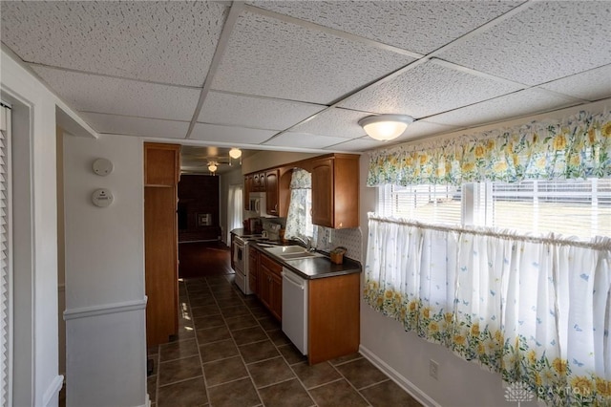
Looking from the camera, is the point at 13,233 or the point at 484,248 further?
the point at 484,248

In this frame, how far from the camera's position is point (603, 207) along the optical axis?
1.38 metres

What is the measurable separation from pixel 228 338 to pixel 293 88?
10.5 feet

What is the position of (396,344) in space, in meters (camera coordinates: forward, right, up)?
(2.64, 0.86, -1.32)

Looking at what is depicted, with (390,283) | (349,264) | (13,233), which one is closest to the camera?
(13,233)

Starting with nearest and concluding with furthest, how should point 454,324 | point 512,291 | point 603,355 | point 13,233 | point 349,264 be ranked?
point 13,233
point 603,355
point 512,291
point 454,324
point 349,264

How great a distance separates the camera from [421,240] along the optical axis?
2.29 metres

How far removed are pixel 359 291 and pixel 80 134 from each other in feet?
9.33

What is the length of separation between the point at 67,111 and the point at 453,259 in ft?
8.16

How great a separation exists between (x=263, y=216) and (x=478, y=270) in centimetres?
399

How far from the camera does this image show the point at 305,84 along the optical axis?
3.76 ft

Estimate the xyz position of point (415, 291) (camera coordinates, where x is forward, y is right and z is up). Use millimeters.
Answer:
(2342, 917, -734)

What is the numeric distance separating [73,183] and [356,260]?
8.63ft

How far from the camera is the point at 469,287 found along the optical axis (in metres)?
1.92

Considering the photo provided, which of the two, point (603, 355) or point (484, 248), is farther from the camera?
point (484, 248)

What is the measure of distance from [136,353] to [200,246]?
23.6 ft

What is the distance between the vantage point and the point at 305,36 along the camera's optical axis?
0.80 m

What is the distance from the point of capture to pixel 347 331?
3.08m

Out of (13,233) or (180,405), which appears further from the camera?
(180,405)

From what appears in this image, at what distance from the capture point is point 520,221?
1.73 meters

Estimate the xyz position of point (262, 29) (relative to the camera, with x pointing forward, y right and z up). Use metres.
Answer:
(0.76, -0.12, 0.47)

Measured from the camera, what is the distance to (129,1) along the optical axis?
2.11 ft

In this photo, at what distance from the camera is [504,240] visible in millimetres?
1725
